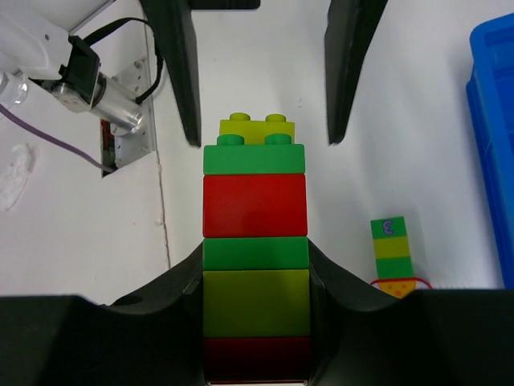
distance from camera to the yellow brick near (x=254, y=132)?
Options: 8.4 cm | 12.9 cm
12.9 cm
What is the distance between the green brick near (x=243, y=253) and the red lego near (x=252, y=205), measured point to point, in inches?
0.6 in
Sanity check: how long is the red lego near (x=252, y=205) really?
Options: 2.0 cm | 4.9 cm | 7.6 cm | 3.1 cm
3.1 cm
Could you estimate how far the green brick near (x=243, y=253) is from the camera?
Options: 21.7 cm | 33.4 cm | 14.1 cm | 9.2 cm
9.2 cm
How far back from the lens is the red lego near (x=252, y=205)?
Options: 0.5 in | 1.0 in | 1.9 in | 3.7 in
3.7 in
